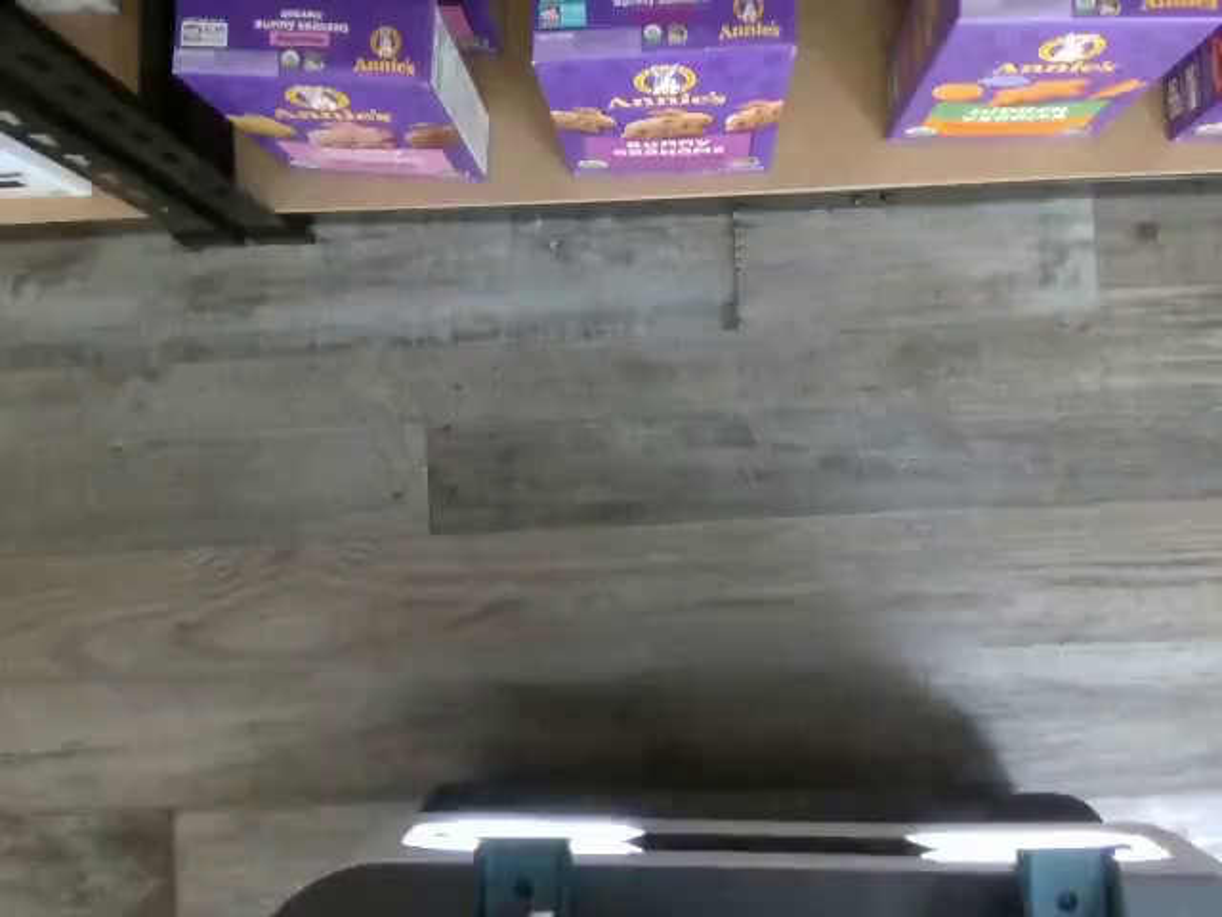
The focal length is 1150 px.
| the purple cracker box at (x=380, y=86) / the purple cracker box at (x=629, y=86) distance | 0.135 m |
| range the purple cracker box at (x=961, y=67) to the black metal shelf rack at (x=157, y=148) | 0.465 m |
